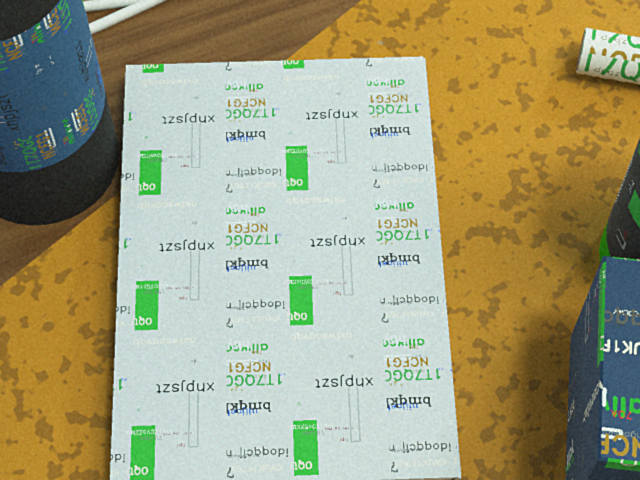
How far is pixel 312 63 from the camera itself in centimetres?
53.9

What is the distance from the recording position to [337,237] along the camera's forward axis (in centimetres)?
50.2

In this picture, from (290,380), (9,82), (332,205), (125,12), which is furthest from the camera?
(125,12)

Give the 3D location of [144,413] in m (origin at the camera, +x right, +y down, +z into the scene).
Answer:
(-0.061, 0.060, 0.470)

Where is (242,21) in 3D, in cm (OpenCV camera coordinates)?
(-3.2, -9.1, 56.4)

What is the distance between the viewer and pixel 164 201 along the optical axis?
1.672ft

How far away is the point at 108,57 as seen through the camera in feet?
1.823

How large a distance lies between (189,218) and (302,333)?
0.063 meters

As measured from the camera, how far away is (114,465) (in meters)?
0.462

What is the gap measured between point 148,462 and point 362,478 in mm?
73

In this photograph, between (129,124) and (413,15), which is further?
(413,15)

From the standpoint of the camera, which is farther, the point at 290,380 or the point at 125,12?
the point at 125,12

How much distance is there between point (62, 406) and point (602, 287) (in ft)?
0.636

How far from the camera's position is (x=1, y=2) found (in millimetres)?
404

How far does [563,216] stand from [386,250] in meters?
0.073

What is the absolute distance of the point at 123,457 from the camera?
18.23 inches

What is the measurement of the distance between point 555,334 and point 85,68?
0.634 ft

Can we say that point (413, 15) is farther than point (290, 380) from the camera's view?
Yes

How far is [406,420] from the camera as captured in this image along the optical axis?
469 millimetres

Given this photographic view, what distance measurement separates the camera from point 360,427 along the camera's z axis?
1.535 ft

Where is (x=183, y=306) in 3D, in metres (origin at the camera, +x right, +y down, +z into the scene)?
(-0.049, 0.024, 0.489)

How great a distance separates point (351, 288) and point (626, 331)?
0.108 metres

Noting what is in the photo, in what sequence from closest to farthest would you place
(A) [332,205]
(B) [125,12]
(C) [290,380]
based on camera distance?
(C) [290,380], (A) [332,205], (B) [125,12]
